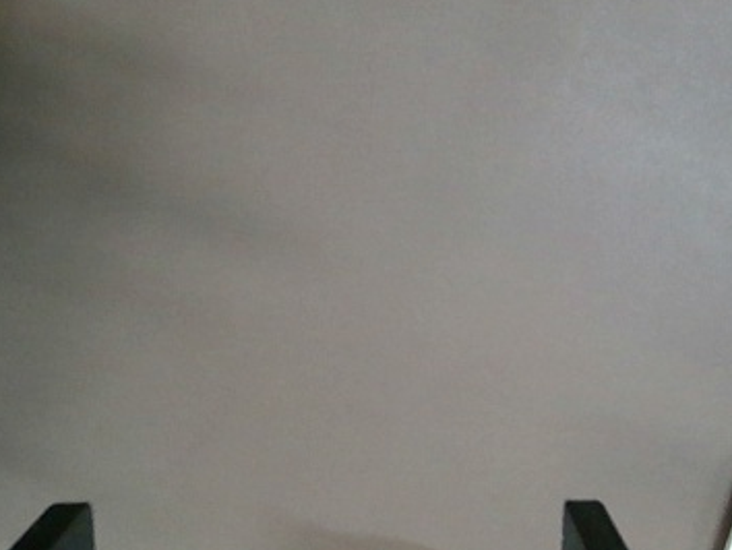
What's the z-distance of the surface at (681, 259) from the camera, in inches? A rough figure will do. In this image, the depth of the surface at (681, 259) is roughly 20 in.
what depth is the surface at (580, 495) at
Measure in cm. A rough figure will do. From where the picture was taken, the surface at (580, 495) is about 56 cm away.
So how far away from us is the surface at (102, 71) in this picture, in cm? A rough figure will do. The estimated depth of the surface at (102, 71) from the camera is 52 cm.
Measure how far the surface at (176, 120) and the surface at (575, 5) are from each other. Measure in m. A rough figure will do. The actual distance between the surface at (176, 120) and the surface at (575, 5) is close to 0.27 m.
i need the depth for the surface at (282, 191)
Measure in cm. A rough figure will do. The estimated depth of the surface at (282, 191) from the camera is 53 cm.
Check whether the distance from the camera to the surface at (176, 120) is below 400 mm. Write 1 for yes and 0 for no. 0
